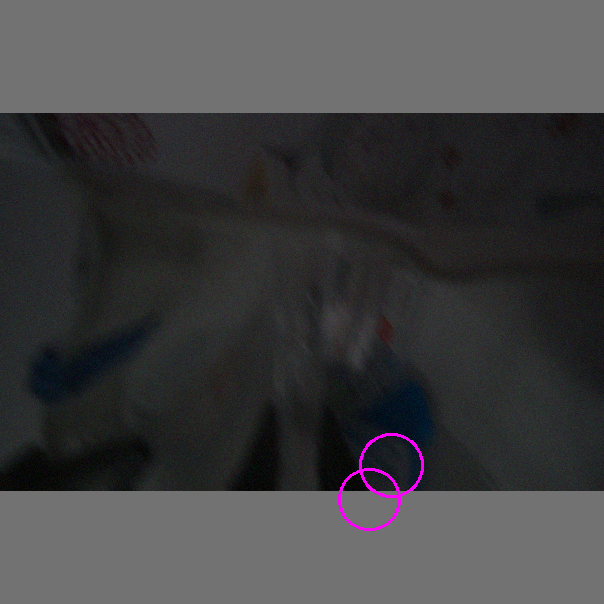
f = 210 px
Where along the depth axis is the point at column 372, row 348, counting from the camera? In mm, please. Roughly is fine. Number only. 224
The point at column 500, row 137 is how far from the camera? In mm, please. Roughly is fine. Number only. 187
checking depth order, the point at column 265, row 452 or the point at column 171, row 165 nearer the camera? point at column 265, row 452
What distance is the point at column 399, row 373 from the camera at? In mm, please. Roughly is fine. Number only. 214
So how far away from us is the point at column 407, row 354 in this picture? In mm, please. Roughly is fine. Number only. 203
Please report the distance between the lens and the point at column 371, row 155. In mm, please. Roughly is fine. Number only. 240
